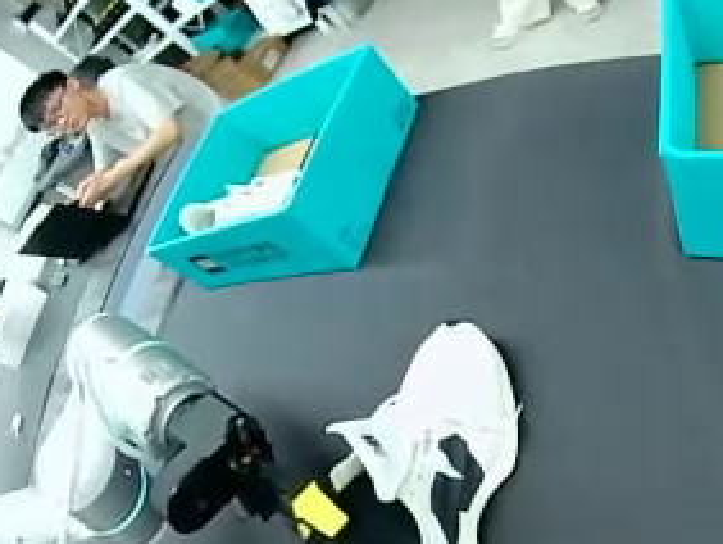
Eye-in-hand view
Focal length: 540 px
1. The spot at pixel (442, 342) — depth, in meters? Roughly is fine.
It's about 0.50 meters away.
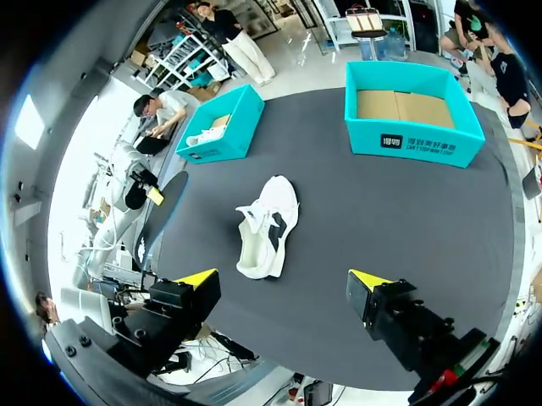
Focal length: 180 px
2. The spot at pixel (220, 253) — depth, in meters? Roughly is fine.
It's about 0.58 meters away.
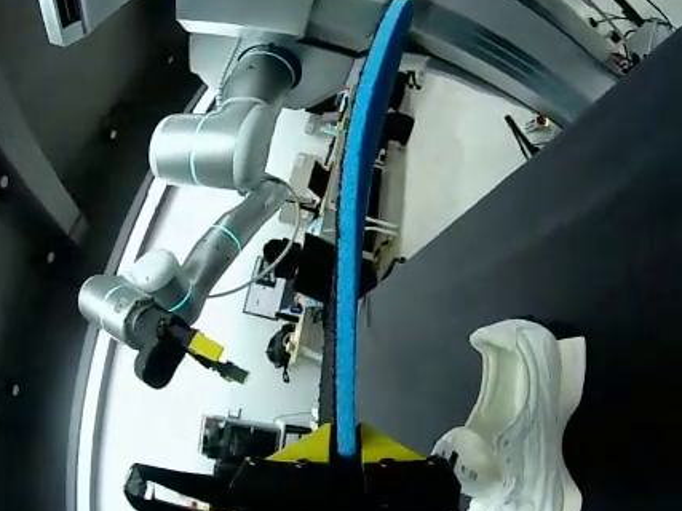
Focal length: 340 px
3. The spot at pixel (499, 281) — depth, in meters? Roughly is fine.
It's about 0.46 meters away.
